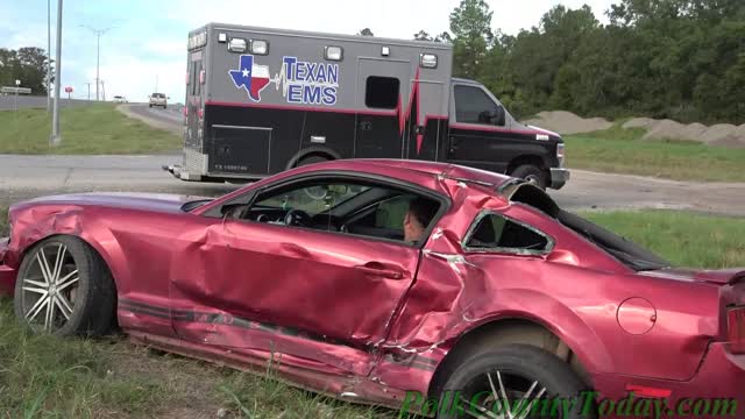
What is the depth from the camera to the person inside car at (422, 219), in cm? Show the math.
Edges: (427, 198), (405, 241)
Real size across the view ≈ 27.4 cm
Apparent size = √((427 − 405)² + (241 − 198)²) = 48 px
Focal length ≈ 750 px
Distance from the camera = focal length × real size / apparent size = 750 × 27.4 / 48 = 428.1 cm
